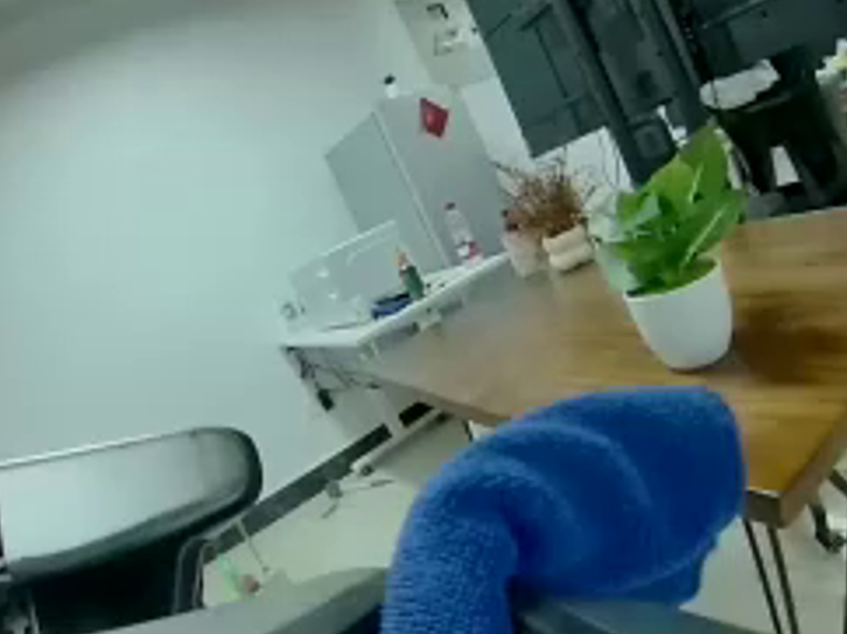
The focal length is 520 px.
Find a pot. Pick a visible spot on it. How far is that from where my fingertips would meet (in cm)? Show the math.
Where the fingertips would meet: at (428, 568), depth ~ 10.7 cm
Pot: at (680, 324), depth ~ 45.6 cm
Forward = object depth - fingertip depth = 45.6 - 10.7 = 34.9 cm
Right of the fingertips ~ 20.5 cm
Down from the fingertips ~ -5.0 cm
Straight-line distance = sqrt(forward**2 + right**2 + down**2) = sqrt(34.9**2 + 20.5**2 + (-5.0)**2) = 40.8 cm
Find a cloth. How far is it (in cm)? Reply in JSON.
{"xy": [558, 499], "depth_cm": 10.0}
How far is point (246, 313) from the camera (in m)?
2.293
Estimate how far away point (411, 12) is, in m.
2.599
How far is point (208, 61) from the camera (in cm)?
224.6
